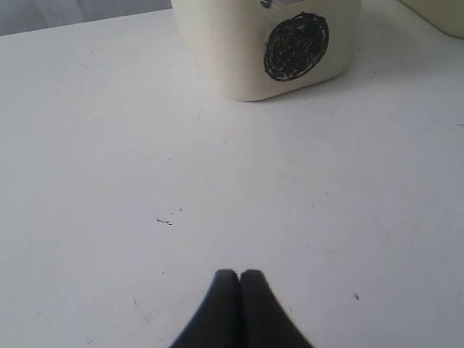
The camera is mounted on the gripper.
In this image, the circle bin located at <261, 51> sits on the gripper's right.
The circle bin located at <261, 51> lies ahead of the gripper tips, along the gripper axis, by two hundred ninety millimetres.
